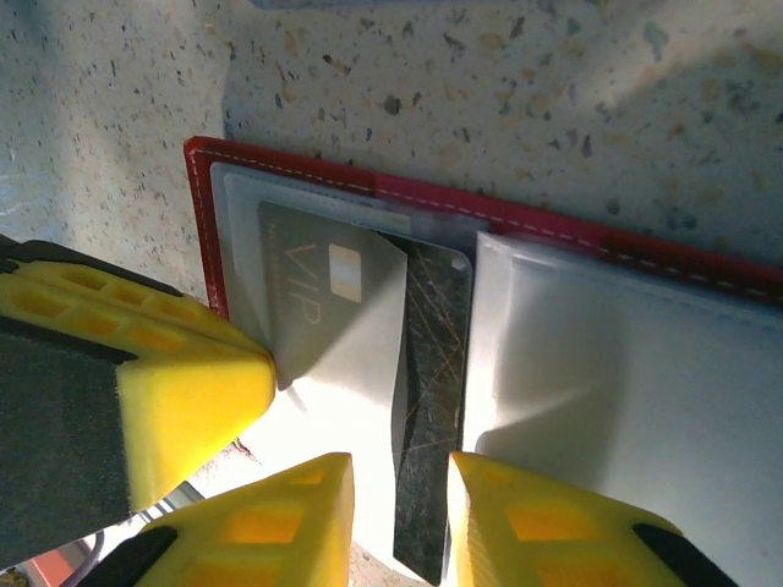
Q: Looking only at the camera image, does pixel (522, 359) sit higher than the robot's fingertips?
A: Yes.
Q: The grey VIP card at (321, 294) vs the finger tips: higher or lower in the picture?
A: Higher.
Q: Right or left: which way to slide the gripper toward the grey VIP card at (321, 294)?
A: Left.
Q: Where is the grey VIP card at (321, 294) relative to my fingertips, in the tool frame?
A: Left 0.017 m, then up 0.027 m, then forward 0.026 m.
